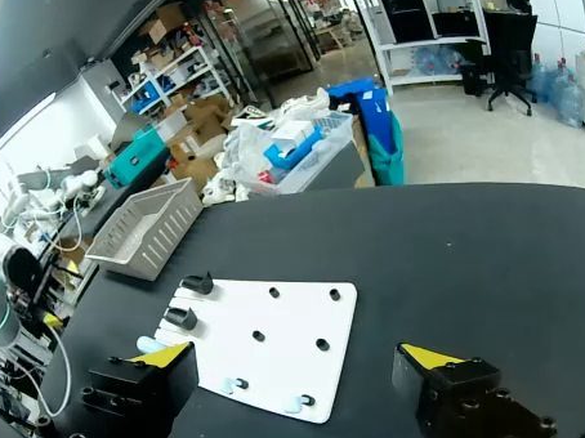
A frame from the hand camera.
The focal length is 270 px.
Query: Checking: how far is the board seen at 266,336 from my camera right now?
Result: 1.0 ft
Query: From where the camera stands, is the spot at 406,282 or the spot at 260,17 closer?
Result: the spot at 406,282
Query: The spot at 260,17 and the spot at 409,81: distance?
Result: 12.2 ft
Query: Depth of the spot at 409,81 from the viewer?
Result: 8.3 ft
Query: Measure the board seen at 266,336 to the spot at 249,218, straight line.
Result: 0.8 ft
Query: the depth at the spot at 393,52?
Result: 8.3 ft
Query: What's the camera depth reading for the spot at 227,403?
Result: 0.8 ft
